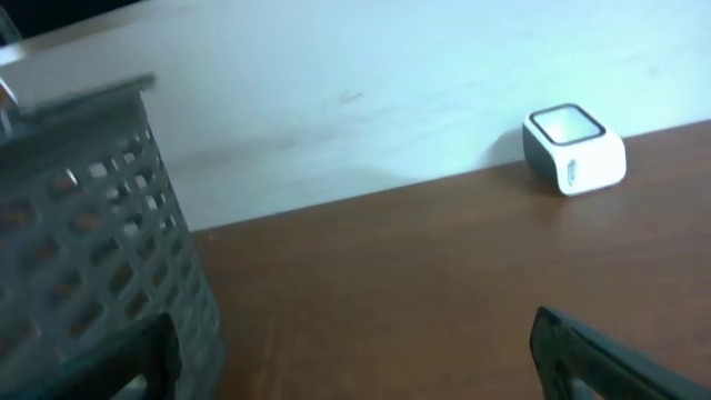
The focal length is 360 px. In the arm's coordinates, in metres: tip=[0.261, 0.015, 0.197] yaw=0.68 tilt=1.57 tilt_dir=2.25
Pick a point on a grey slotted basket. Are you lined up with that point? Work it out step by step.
Grey slotted basket: pixel (102, 268)
Where the gripper would land if lowered vertically: below the picture
Error right in the picture: about -0.169 m
Error up in the picture: about 0.110 m
Picture right, in the arm's axes = (cos(yaw), sin(yaw)) = (cos(0.68), sin(0.68)) = (0.778, 0.629)
Picture up, in the arm's axes = (-sin(yaw), cos(yaw)) = (-0.629, 0.778)
Move = error right * picture right + error up * picture up = -0.169 * (0.778, 0.629) + 0.110 * (-0.629, 0.778) = (-0.201, -0.021) m
New position = tip + move = (0.261, 0.015) + (-0.201, -0.021) = (0.060, -0.006) m
Length of the move = sqrt((-0.201)^2 + (-0.021)^2) = 0.202 m
Lined up (within 0.02 m)? 0.202 >= 0.02, so no
